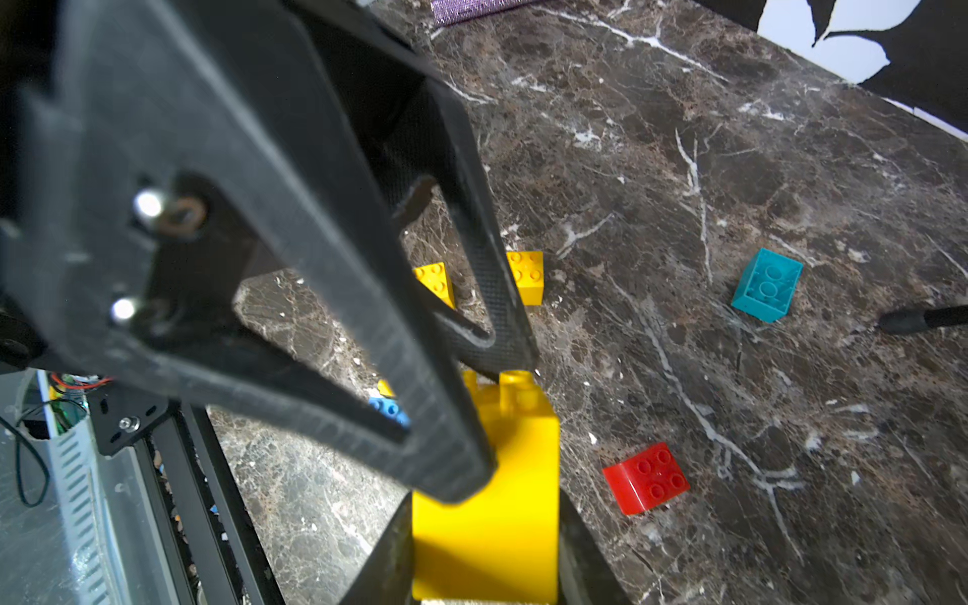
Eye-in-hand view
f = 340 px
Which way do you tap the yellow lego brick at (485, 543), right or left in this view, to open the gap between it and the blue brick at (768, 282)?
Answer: Left.
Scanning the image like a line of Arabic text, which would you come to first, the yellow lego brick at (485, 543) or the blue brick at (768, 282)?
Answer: The blue brick.
